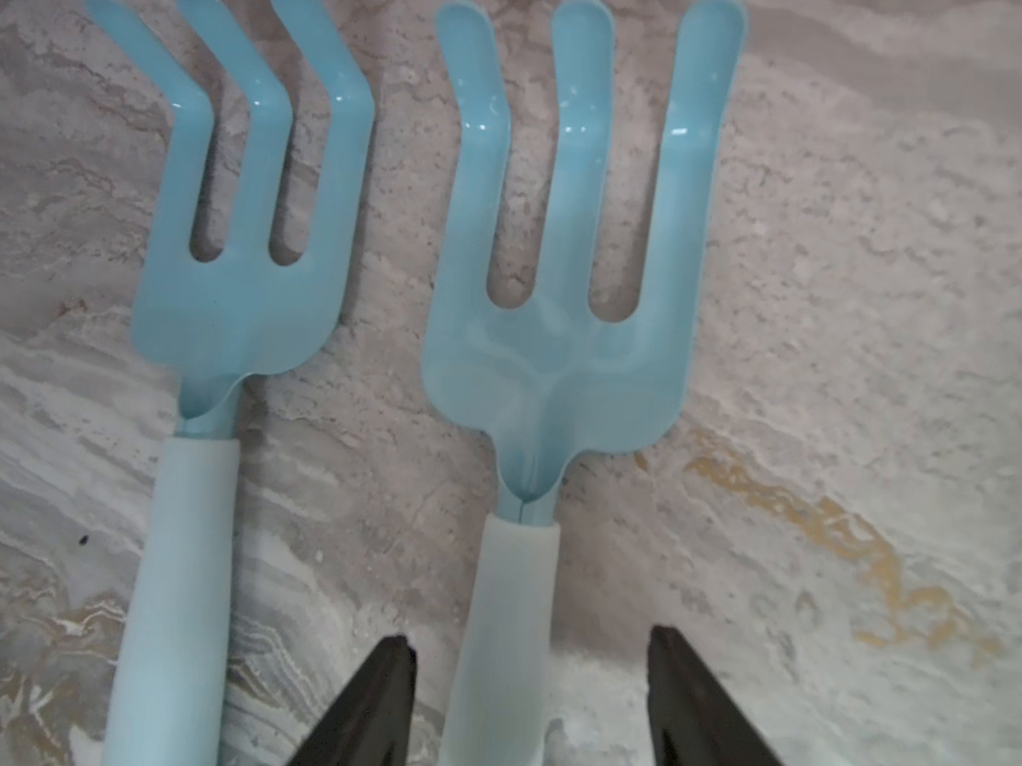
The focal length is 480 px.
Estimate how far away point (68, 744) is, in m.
0.140
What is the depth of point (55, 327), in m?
0.153
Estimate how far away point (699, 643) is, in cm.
11.1
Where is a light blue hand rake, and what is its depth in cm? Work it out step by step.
Position in the image: (566, 382)
Opposite edges: (425, 389), (682, 399)
Size in the image = sqrt((682 - 425)**2 + (399 - 389)**2) = 257 px
True size ~ 6.3 cm
Distance from the camera = focal length * true size / size in the image = 480 * 6.3 / 257 = 11.8 cm
